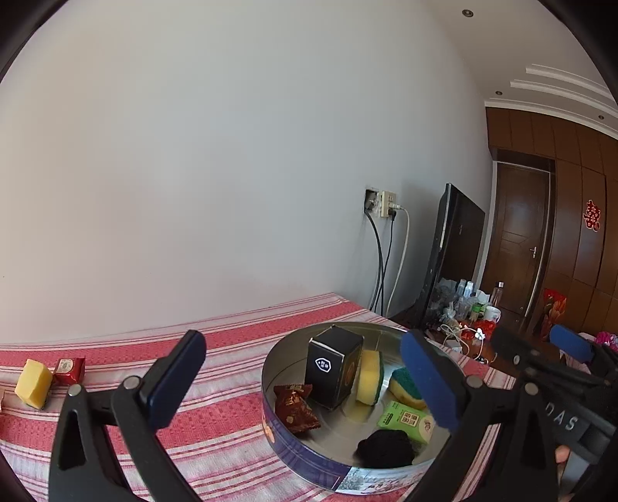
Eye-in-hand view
which is nearer, the surface at x=400, y=308 or the surface at x=233, y=109
The surface at x=233, y=109 is nearer the lens.
How far is the surface at x=117, y=287 from where the picture was taken? No need to be exact.
Looks like 32 cm.
If I'm looking through this camera, how far away is the surface at x=216, y=154? No need to be exact.
It's 37 cm away.
please estimate depth for the surface at x=206, y=316
No need to be exact.
It's roughly 45 cm from the lens.
the depth at the surface at x=321, y=228? No need to be exact.
Maybe 58 cm.
how far away is the surface at x=232, y=255 from the camera in this shot
No need to be exact.
45 cm.
